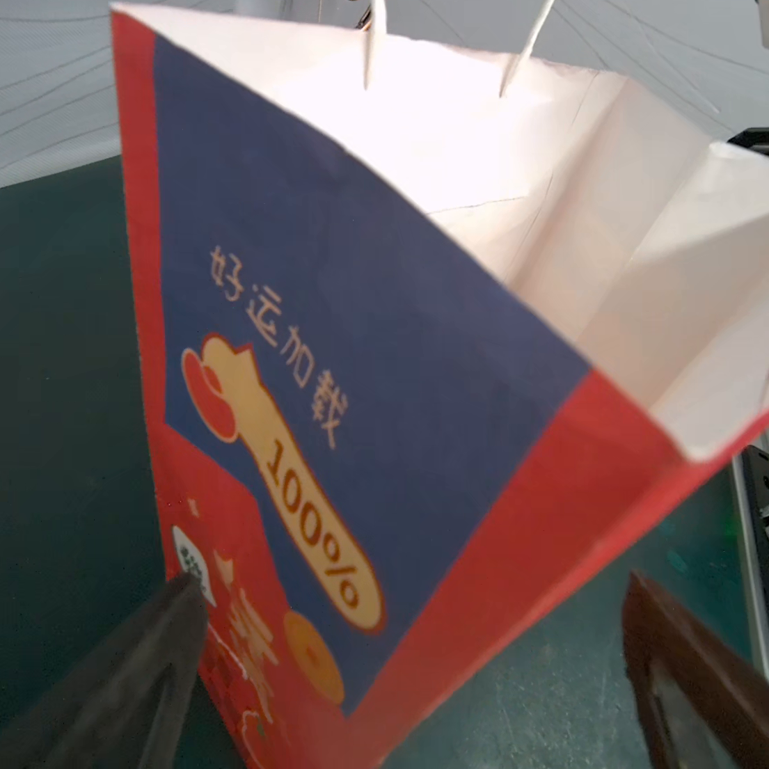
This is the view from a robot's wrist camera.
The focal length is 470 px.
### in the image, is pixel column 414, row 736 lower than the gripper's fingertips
Yes

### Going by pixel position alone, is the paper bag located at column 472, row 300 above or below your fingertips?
Above

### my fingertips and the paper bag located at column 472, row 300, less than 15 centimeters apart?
Yes

